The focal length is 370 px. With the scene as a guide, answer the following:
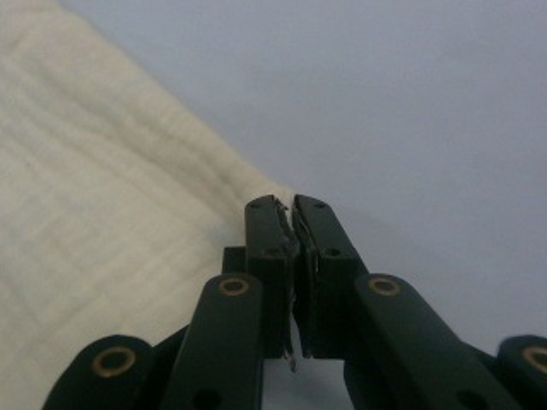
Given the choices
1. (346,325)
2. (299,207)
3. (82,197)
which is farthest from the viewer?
(82,197)

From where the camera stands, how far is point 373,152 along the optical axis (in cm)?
13.9

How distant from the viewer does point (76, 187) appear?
5.17 inches

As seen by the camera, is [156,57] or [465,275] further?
[156,57]

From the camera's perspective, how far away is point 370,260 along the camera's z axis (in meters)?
0.123

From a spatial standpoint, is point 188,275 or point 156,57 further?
point 156,57

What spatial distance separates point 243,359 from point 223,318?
0.010m

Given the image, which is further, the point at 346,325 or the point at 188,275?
the point at 188,275

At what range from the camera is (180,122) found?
13.7cm

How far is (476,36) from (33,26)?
0.198 m

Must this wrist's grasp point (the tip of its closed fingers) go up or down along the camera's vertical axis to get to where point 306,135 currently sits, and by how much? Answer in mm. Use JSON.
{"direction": "up", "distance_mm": 33}

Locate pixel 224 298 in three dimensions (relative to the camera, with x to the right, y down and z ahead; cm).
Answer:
(-0.9, 1.7, 6.8)

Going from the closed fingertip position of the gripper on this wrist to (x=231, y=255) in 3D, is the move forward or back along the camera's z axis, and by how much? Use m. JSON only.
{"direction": "back", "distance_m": 0.024}

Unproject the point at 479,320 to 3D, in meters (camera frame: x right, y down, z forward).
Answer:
(0.062, 0.035, 0.116)

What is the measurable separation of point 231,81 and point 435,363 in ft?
0.427

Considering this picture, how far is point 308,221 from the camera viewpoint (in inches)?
3.60

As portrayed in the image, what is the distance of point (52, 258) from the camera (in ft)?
0.367

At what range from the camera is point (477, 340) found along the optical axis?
11.4cm

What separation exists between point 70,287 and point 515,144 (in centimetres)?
16.0

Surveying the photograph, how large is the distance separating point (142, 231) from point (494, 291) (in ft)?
0.373

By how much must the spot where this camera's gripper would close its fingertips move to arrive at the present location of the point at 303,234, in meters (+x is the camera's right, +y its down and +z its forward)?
(0.005, 0.001, -0.023)

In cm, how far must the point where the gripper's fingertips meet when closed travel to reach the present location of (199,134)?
4.9

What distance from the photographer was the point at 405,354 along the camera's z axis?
0.055m

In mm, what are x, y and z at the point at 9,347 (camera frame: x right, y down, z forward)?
(-83, 45, 111)

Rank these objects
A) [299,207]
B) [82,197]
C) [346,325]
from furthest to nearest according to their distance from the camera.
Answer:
[82,197] → [299,207] → [346,325]

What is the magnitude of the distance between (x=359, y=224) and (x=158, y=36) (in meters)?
0.121

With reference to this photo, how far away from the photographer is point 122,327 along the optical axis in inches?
3.91
